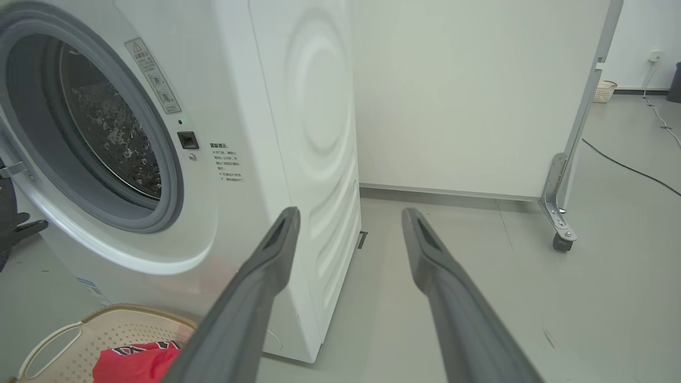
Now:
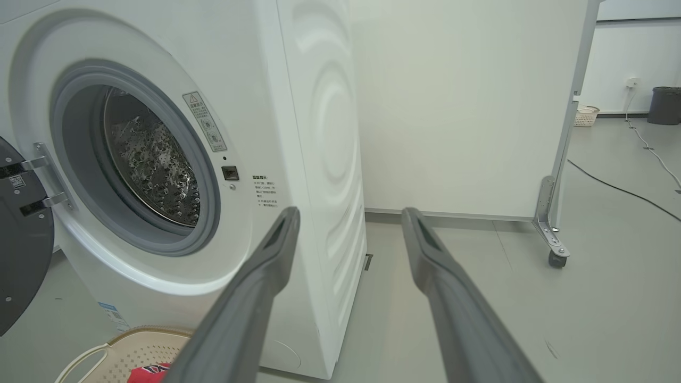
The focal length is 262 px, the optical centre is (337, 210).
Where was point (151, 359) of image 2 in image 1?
[131, 337]
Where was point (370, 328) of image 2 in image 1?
[359, 310]
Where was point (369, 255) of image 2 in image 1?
[363, 233]
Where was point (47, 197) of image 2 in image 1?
[4, 166]
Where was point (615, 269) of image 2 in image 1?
[623, 256]
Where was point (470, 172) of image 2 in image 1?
[476, 147]
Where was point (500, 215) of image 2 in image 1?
[505, 194]
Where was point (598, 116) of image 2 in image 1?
[615, 91]
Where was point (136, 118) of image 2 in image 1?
[98, 79]
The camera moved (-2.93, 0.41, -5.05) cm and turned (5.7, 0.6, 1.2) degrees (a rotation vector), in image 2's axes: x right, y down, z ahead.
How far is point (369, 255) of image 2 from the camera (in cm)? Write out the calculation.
Match in image 1: (363, 233)
Lens distortion: small
Corrected for the turn = (363, 233) rotated by (-5.7, -0.6, -1.2) degrees = (361, 259)
Parallax in x = 361 - 369 = -8 px, too small to triangulate
Depth by eye ≈ 89.3 cm
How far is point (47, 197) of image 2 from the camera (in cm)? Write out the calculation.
Match in image 1: (4, 166)
Lens distortion: too large to triangulate
Depth by eye ≈ 44.5 cm
